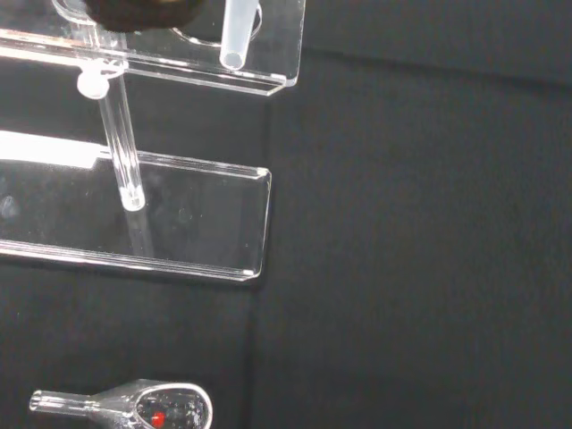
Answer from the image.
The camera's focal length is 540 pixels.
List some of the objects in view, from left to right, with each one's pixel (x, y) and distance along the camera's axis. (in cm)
1. clear glass tube: [43, 401], 32.5 cm
2. clear acrylic rack: [113, 203], 41.2 cm
3. clear glass tube: [114, 109], 31.6 cm

